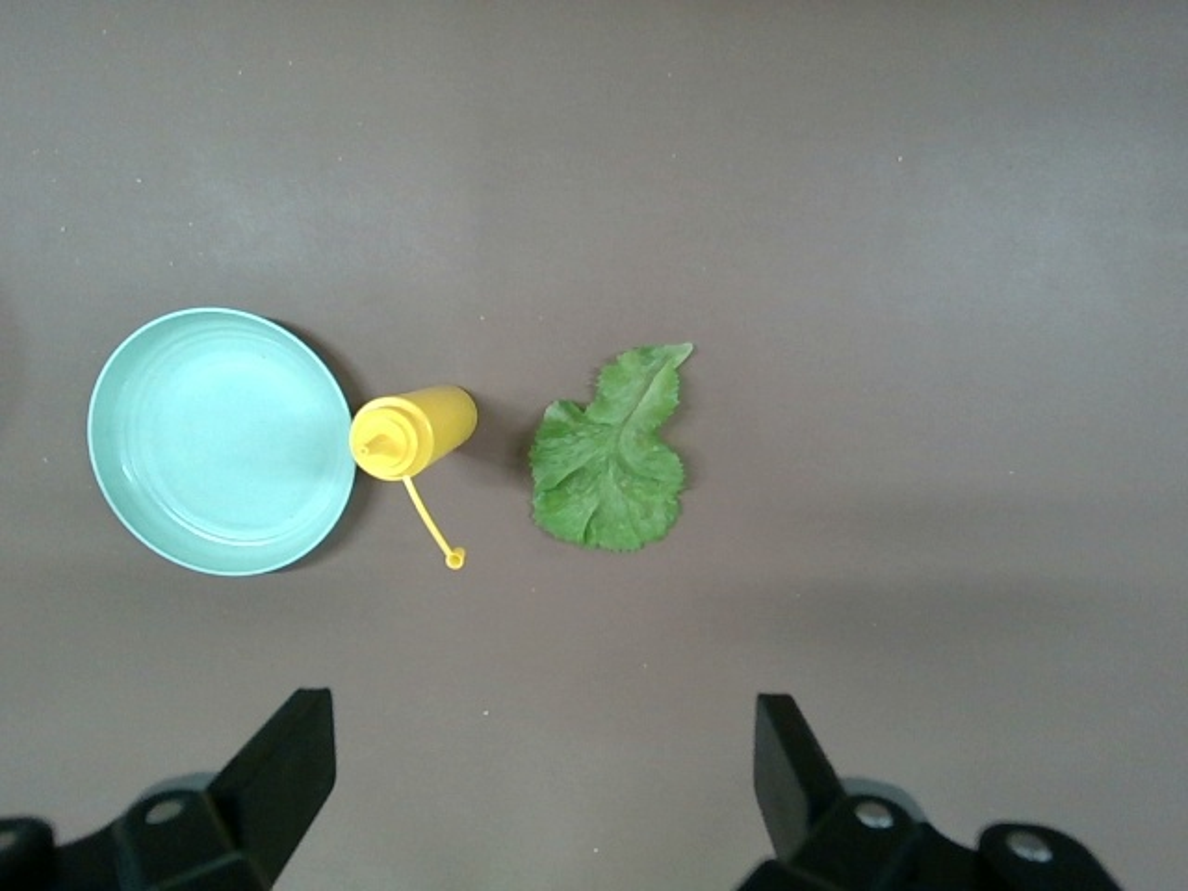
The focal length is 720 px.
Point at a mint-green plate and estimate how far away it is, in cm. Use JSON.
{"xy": [219, 418], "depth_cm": 53.8}
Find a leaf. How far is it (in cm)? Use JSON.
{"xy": [607, 477], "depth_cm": 53.6}
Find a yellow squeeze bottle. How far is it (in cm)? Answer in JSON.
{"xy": [405, 431], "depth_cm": 38.9}
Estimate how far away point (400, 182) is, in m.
0.51
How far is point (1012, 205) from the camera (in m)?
0.50
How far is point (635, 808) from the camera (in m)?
0.59
